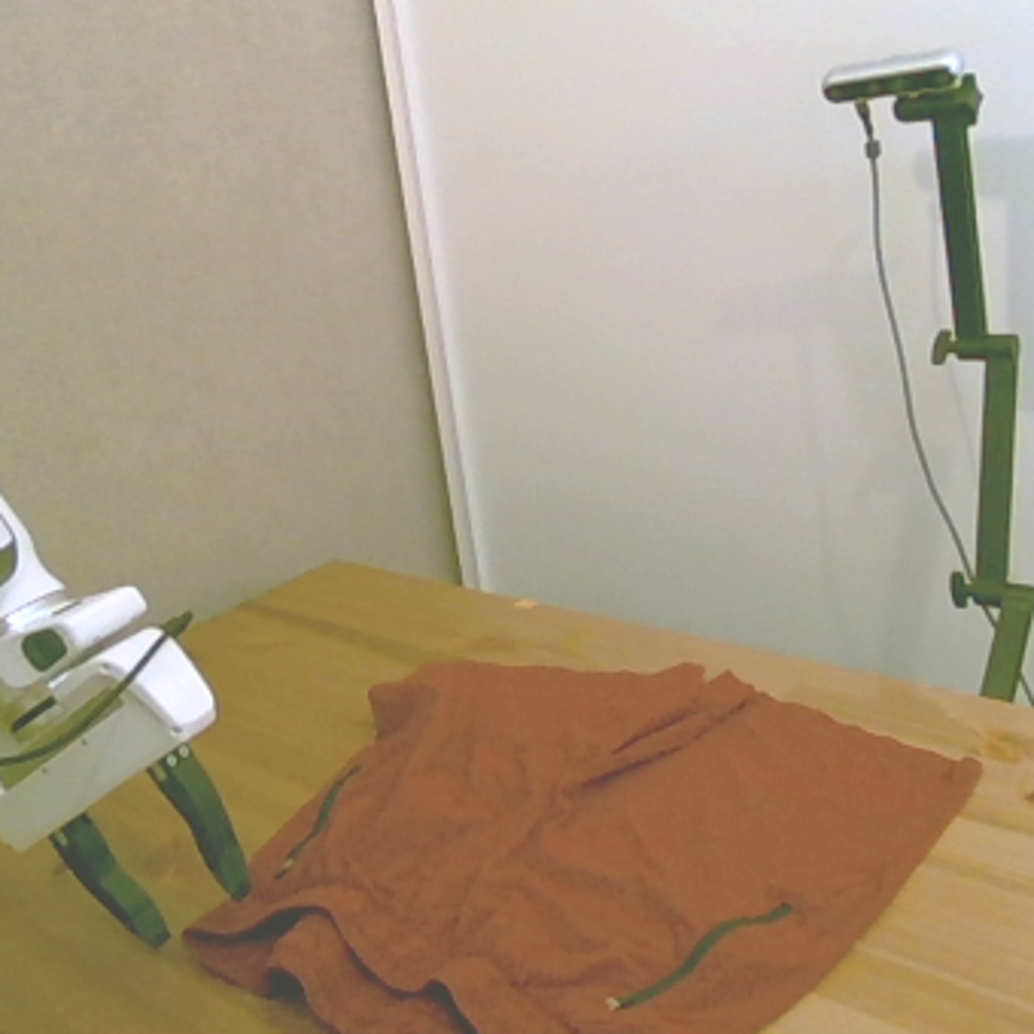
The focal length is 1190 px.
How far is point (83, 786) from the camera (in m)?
0.746
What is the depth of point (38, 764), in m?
0.759
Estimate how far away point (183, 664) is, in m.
0.728
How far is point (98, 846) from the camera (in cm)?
77.6
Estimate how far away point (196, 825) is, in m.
0.725
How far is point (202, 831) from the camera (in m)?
0.726
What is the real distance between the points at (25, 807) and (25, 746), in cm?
4.3
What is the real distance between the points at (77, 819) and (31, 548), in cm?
17.9
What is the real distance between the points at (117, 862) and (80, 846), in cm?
2.6
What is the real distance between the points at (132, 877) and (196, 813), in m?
0.098
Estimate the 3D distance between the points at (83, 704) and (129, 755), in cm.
4.4
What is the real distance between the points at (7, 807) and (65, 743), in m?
0.081
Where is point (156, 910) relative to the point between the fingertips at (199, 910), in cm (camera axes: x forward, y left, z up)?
2.4, 3.4, -1.0
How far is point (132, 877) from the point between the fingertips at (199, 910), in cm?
5.7
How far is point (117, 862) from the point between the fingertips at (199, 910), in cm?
6.8
